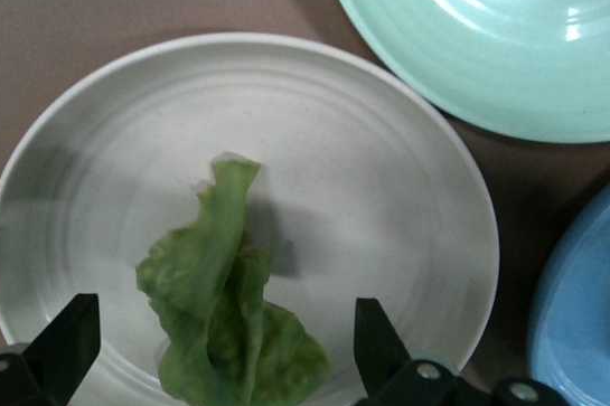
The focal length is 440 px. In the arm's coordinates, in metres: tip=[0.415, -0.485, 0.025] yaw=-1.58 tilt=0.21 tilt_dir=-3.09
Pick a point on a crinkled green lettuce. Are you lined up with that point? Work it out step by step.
Crinkled green lettuce: pixel (241, 359)
Going straight down, the gripper lands at: (228, 318)
Gap right in the image ~ 0.004 m
Gap up in the image ~ -0.014 m
Image right, in the arm's axes = (cos(yaw), sin(yaw)) = (cos(-1.58), sin(-1.58)) = (-0.009, -1.000)
Image up, in the arm's axes = (-sin(yaw), cos(yaw)) = (1.000, -0.009)
Move = gap right * image right + gap up * image up = 0.004 * (-0.009, -1.000) + (-0.014) * (1.000, -0.009) = (-0.014, -0.004) m
New position = tip + move = (0.415, -0.485) + (-0.014, -0.004) = (0.401, -0.489) m
Length of the move = sqrt((-0.014)**2 + (-0.004)**2) = 0.015 m
Lined up (within 0.02 m)? 0.015 < 0.02, so yes
